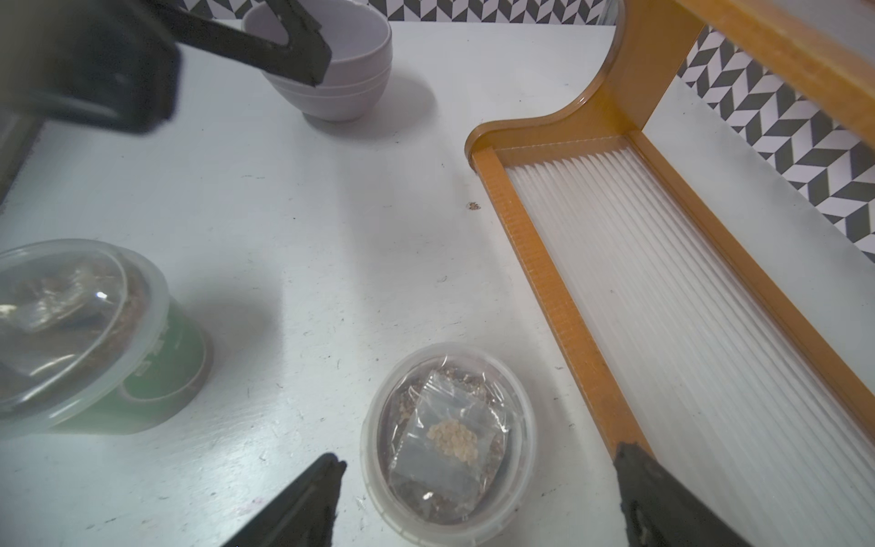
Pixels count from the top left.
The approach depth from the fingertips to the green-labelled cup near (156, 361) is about two inches.
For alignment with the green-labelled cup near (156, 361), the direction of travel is left.
